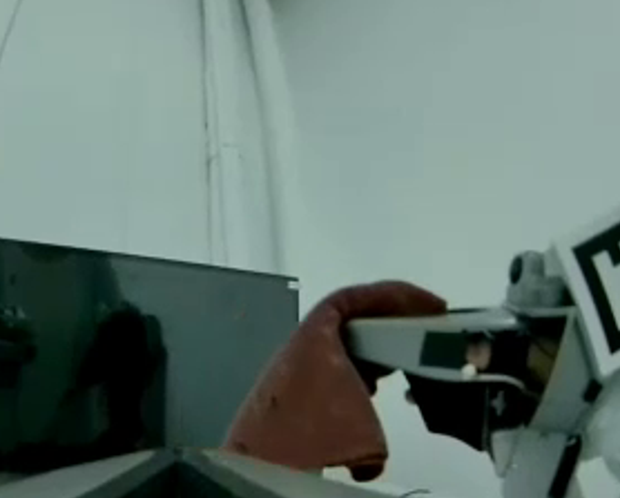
Question: How far off is the spot at pixel (235, 351) from whoever took this picture? Answer in cm. Answer in JSON.
Answer: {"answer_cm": 41.5}

Question: Depth of the spot at pixel (456, 211) from the viewer? Answer in cm. Answer in JSON.
Answer: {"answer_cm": 88.7}

Question: Checking: how far is the spot at pixel (313, 117) from my camera right now? Answer in cm. Answer in JSON.
Answer: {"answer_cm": 120.3}

Question: how far the spot at pixel (313, 117) from the spot at pixel (436, 50)
Answer in cm. Answer in JSON.
Answer: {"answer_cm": 44.7}

Question: Give the 3D distance separating the spot at pixel (337, 132) and the spot at pixel (108, 161). Answer in cm. Answer in JSON.
Answer: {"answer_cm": 75.7}

Question: What is the depth value of the spot at pixel (436, 50)? Answer in cm. Answer in JSON.
Answer: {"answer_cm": 97.3}

